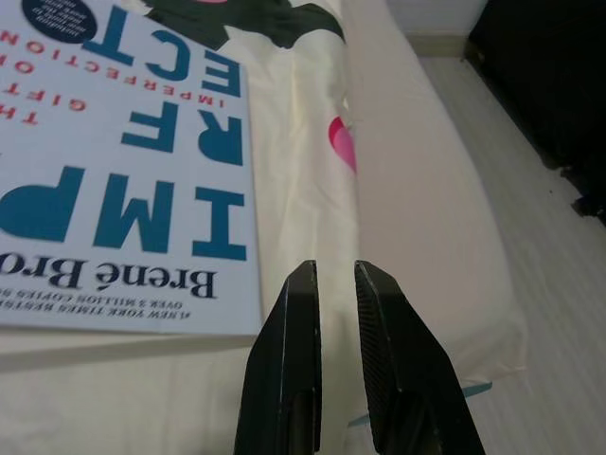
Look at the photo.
(1) Which has more distance from the camera: the surface at <285, 313> or the surface at <26, 387>?
Solution: The surface at <26, 387>.
(2) Which sits further from the lens, the surface at <347, 248> or the surface at <285, 309>?
Solution: The surface at <347, 248>.
(3) What's the depth of the surface at <109, 130> in this frame, in centimetres?
Solution: 19.1 centimeters.
(4) What's the depth of the surface at <519, 245> in this frame, in centimetres?
Solution: 80.6 centimeters.
(5) Depth estimate for the surface at <35, 137>, please. Measure in centimetres.
Solution: 17.2 centimeters.
(6) how far apart the surface at <347, 248> and the surface at <519, 245>
Measure in centimetres.
Solution: 74.0 centimeters.
